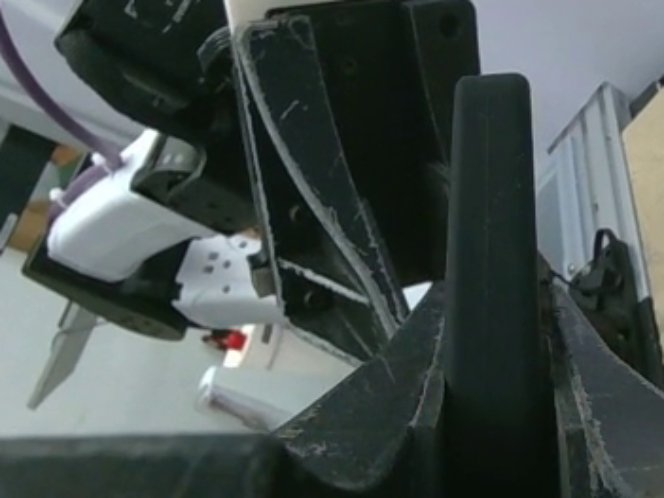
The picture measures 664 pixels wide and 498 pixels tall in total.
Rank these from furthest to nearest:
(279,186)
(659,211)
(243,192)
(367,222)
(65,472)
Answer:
(659,211)
(243,192)
(279,186)
(367,222)
(65,472)

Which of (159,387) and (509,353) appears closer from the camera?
(509,353)

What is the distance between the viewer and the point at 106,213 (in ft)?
1.69

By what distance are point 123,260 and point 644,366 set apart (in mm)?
354

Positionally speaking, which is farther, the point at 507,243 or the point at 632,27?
the point at 632,27

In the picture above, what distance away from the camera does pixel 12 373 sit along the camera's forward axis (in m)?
2.81

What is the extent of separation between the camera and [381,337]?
0.24m

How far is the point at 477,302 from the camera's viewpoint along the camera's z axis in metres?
0.11

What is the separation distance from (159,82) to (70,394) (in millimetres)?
2681

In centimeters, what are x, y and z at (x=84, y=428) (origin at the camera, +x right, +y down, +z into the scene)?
(-74.6, 55.3, 280.6)

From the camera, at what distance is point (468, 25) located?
256mm

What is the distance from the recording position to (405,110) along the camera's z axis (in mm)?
269

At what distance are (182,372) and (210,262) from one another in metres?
2.47

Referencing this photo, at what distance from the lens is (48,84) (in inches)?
38.48

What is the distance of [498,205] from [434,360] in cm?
2.5

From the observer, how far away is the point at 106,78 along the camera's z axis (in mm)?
341

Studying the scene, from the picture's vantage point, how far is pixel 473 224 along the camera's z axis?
0.377 ft

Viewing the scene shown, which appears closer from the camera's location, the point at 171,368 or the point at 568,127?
the point at 568,127

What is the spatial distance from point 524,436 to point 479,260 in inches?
1.03

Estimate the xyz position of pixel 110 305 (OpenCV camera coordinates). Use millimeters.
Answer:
(-148, 38, 614)

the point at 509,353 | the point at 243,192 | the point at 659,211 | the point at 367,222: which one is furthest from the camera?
the point at 659,211

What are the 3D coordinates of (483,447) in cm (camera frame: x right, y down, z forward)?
(1.8, 2.3, 9.5)
